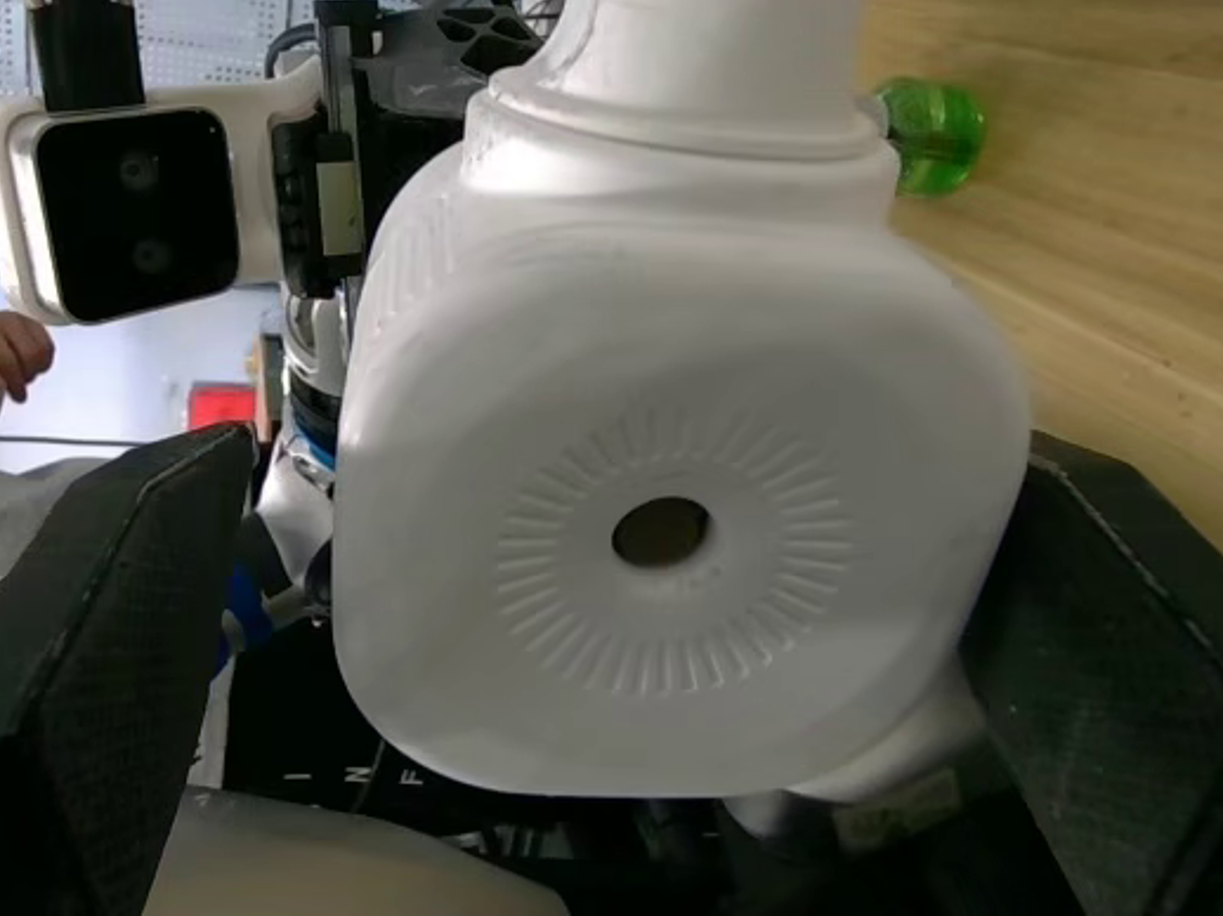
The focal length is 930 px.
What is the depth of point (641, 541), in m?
0.085
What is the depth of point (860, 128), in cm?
7.5
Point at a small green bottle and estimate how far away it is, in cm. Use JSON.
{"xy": [936, 123], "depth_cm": 34.1}
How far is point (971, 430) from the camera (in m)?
0.074
